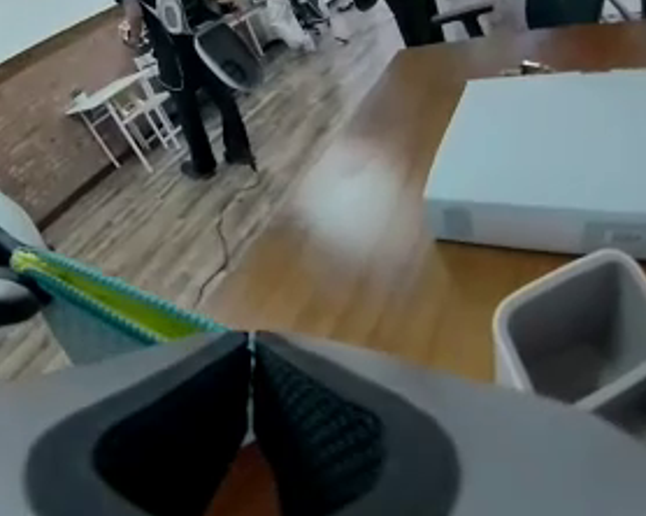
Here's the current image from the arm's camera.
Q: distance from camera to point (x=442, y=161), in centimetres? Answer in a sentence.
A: Point (x=442, y=161) sits 33.2 centimetres from the camera.
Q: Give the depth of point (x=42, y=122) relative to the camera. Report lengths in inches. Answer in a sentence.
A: Point (x=42, y=122) appears at a camera distance of 88.7 inches.
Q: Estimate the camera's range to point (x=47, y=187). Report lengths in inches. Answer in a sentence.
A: The z-distance from the camera to point (x=47, y=187) is 96.7 inches.
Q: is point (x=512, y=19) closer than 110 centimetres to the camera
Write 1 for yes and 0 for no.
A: 0
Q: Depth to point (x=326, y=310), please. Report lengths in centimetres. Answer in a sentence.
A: From where the picture was taken, point (x=326, y=310) is about 33.8 centimetres away.
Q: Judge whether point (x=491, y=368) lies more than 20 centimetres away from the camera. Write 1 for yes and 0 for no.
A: 1
